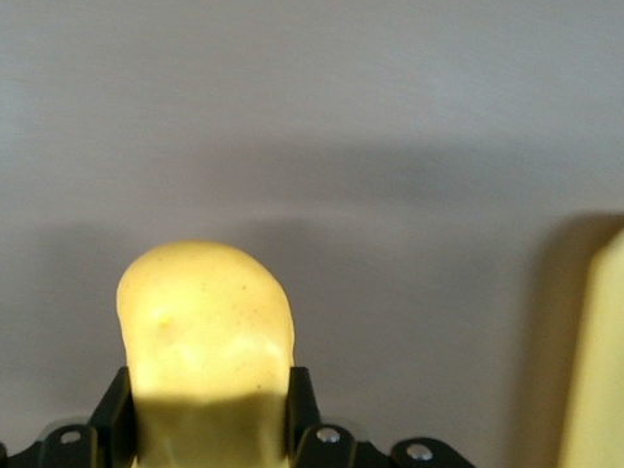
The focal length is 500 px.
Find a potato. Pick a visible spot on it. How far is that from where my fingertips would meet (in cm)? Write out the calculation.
Where the fingertips would meet: at (213, 415), depth: about 16.4 cm
Potato: at (203, 310), depth: about 13.3 cm
Ahead = object depth - fingertip depth = 13.3 - 16.4 = -3.1 cm
Right of the fingertips: about -0.1 cm
Down from the fingertips: about -4.0 cm
Total distance = sqrt(ahead^2 + right^2 + down^2) = sqrt((-3.1)^2 + (-0.1)^2 + (-4.0)^2) = 5.1 cm
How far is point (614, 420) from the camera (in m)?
0.258
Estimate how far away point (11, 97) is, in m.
0.223
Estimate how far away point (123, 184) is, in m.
0.234
